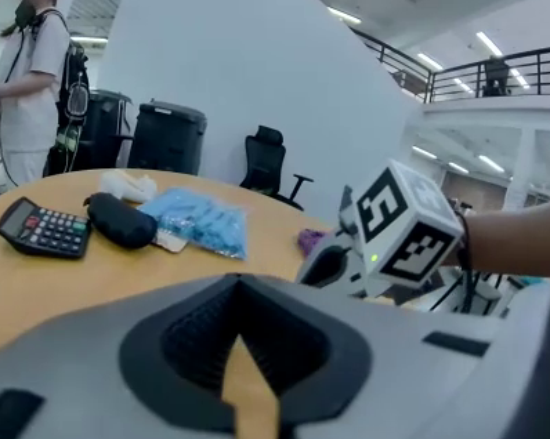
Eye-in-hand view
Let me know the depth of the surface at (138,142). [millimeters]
1360

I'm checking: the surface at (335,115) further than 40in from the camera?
yes

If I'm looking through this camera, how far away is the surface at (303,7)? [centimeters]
162

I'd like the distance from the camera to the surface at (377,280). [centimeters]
19

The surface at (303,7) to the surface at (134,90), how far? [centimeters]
218

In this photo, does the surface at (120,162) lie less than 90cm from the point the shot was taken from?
no

